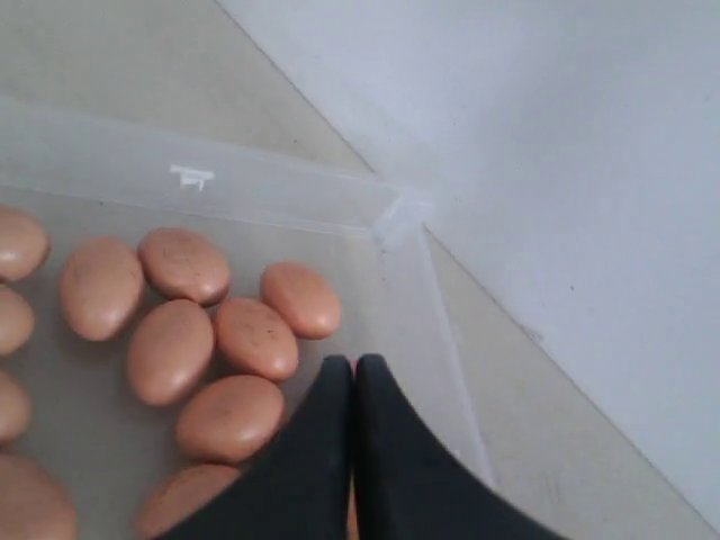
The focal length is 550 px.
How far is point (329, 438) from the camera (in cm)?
8.4
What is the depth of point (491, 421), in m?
0.422
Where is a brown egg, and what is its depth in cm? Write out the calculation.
Location: (233, 415)
Edge pixels: (192, 457), (268, 381)
Apparent size = sqrt((268 - 192)**2 + (457 - 381)**2) = 107 px
Real size ~ 5.4 cm
Depth = focal length * real size / apparent size = 550 * 5.4 / 107 = 27.8 cm
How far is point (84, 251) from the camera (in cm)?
30.0
